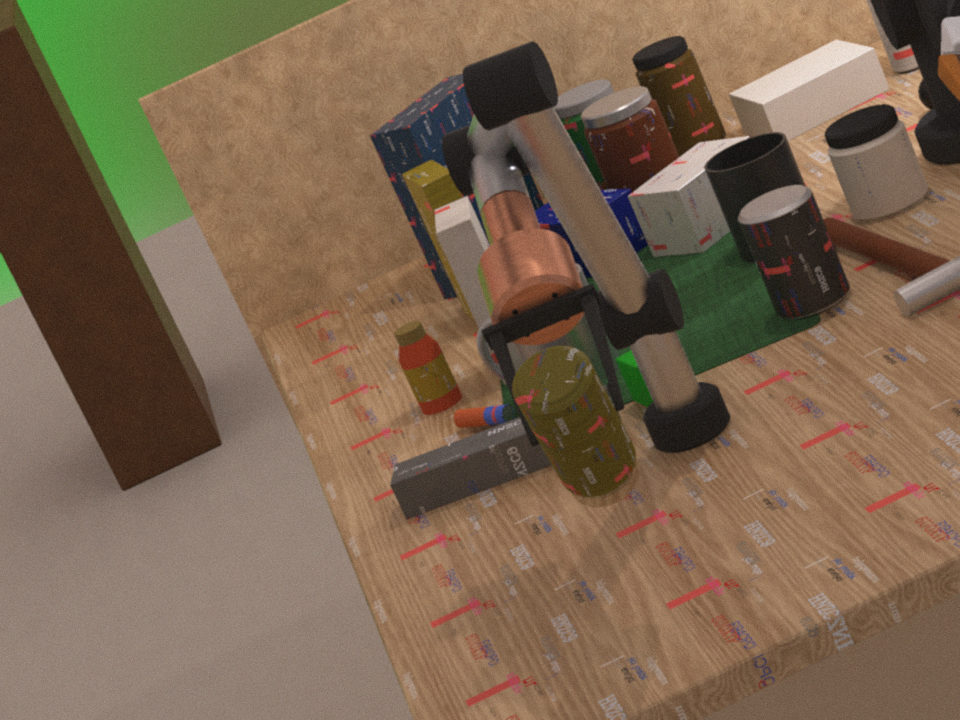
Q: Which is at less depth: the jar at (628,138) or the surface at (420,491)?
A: The surface at (420,491)
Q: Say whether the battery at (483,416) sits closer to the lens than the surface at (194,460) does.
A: Yes
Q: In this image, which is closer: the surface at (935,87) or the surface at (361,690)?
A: The surface at (935,87)
